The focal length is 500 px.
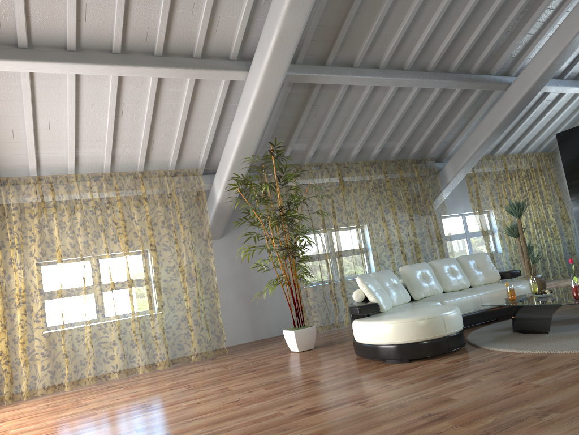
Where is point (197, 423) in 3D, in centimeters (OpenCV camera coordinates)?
(-63, 141, 342)

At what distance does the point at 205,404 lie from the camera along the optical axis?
13.0ft

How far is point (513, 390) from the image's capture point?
118 inches

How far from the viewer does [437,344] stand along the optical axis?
4278 mm

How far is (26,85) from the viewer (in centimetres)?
511

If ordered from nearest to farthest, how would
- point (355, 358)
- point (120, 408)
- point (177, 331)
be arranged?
point (120, 408), point (355, 358), point (177, 331)

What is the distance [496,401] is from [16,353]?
1300 centimetres

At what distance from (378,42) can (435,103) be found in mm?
1942

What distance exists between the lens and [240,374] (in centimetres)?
505

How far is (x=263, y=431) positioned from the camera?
9.84 ft

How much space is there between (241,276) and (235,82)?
312 centimetres

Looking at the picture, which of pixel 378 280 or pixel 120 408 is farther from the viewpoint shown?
pixel 378 280

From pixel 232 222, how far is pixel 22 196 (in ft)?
25.6

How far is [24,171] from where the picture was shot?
6128 mm

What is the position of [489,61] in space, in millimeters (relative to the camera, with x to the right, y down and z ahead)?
(2991, -2331, 7502)

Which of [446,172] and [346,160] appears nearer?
[346,160]

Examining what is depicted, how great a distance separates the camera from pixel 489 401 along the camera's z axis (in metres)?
2.87

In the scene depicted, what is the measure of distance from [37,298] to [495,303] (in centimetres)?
1144

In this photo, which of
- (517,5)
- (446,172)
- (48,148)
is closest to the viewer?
(48,148)

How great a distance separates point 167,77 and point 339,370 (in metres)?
3.70

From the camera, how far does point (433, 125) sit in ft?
27.2

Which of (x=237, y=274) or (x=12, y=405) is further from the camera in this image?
(x=237, y=274)

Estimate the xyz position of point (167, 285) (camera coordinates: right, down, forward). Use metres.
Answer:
(-3.06, 1.70, 12.59)
